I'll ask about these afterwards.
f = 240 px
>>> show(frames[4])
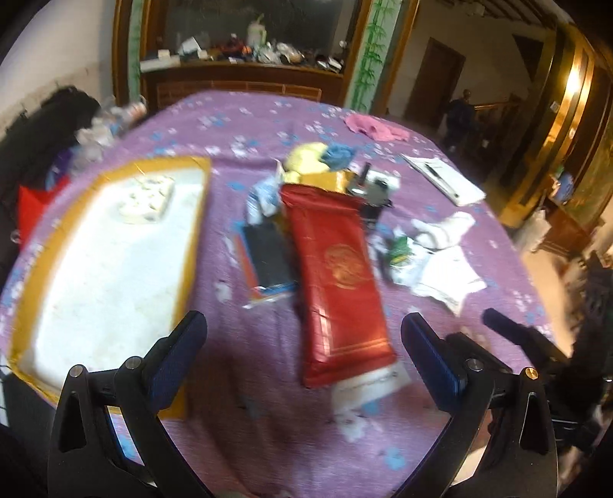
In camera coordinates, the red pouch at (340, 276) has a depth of 0.178 m.
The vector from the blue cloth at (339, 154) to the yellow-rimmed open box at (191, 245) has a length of 0.213 m.
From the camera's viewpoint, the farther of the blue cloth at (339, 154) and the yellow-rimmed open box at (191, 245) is the blue cloth.
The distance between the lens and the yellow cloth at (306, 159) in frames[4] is 0.284 m.
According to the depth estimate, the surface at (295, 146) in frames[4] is 0.421 m from the camera.
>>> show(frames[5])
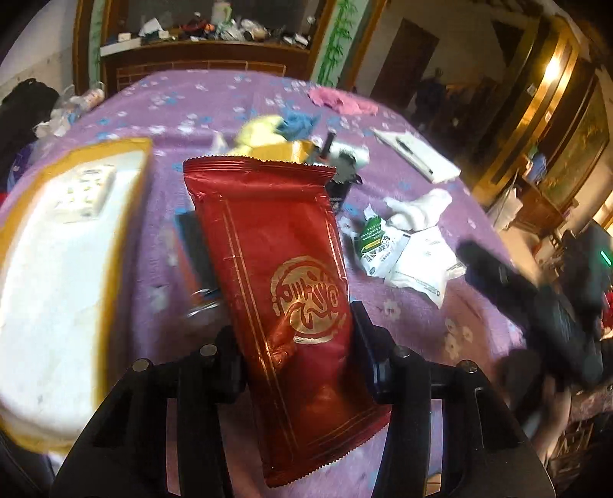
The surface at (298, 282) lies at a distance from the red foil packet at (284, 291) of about 0.008 m.
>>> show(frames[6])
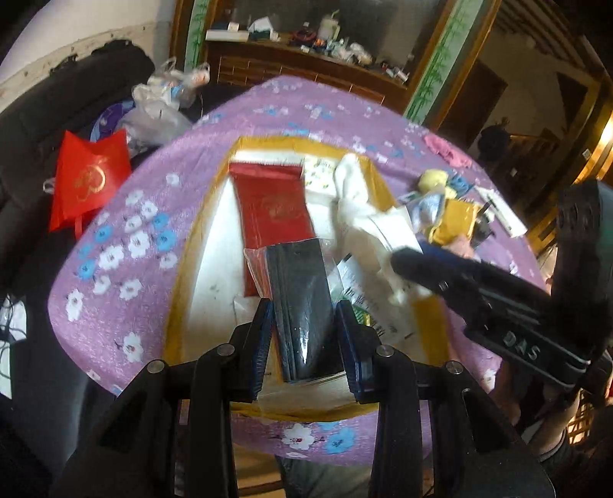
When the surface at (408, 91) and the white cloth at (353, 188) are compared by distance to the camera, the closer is the white cloth at (353, 188).
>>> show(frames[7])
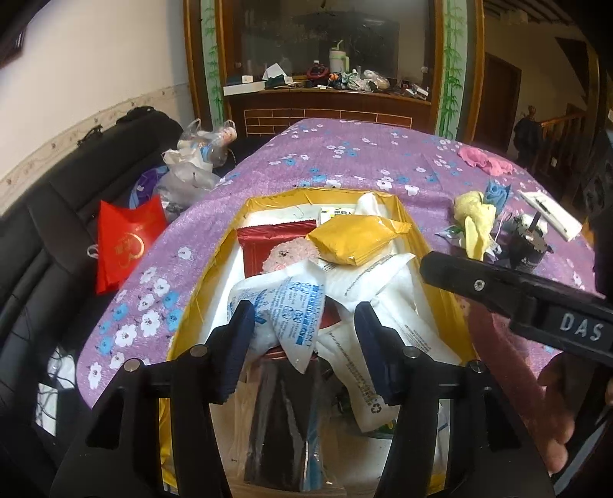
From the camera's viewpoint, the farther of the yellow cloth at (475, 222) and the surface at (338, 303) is the yellow cloth at (475, 222).
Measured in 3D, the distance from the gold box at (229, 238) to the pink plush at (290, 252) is 0.088 m.
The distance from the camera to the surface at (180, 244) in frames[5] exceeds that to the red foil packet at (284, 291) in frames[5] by 0.077 m.
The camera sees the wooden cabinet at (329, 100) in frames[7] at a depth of 1.055 m.
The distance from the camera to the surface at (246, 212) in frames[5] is 0.106 m.
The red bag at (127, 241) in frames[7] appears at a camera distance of 0.547 m.
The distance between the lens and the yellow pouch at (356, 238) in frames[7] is 0.171 m.
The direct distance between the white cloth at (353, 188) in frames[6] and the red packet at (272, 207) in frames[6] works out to 0.092 m.
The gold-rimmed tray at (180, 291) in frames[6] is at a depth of 0.130 m.
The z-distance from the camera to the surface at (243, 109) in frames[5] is 0.383 m.
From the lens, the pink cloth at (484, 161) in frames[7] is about 0.461 m away.
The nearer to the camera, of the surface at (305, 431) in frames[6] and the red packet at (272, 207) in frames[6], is the surface at (305, 431) in frames[6].
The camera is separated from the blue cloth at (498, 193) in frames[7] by 0.234 m.
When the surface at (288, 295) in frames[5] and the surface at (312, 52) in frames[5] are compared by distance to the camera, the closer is the surface at (288, 295) in frames[5].
